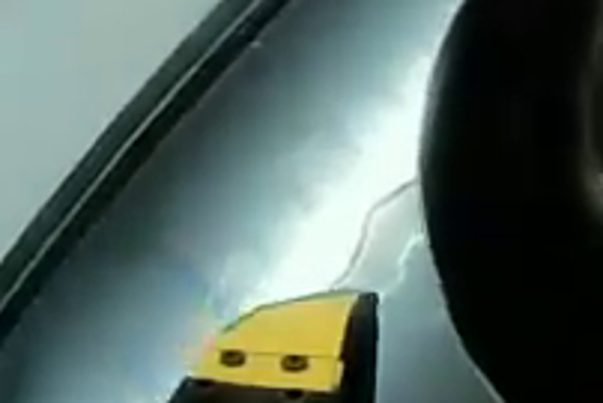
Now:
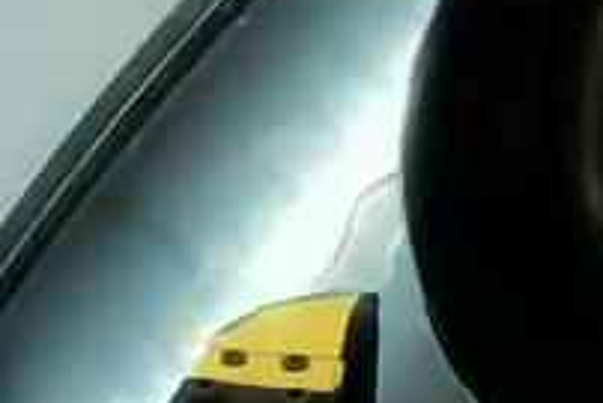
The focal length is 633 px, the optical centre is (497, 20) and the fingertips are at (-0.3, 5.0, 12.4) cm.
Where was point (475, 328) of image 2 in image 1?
[489, 329]
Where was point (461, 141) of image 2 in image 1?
[471, 153]
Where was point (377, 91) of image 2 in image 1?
[393, 108]
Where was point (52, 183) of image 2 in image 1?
[67, 201]
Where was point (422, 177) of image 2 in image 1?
[438, 187]
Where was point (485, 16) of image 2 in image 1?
[492, 36]
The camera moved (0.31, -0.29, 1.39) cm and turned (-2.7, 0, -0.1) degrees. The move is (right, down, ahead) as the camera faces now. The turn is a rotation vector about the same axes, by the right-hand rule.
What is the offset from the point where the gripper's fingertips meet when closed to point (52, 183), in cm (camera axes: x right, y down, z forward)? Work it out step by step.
Match in image 1: (67, 201)
Lens distortion: too large to triangulate
Depth: about 23.8 cm
Right of the camera: about -21.1 cm
Down from the camera: about 7.7 cm
From the fingertips = (right, down, depth) - fingertips = (-21.1, 7.7, 23.8) - (-0.3, 5.0, 12.4) = (-20.8, 2.7, 11.4) cm
Would the fingertips close on that exact spot? no
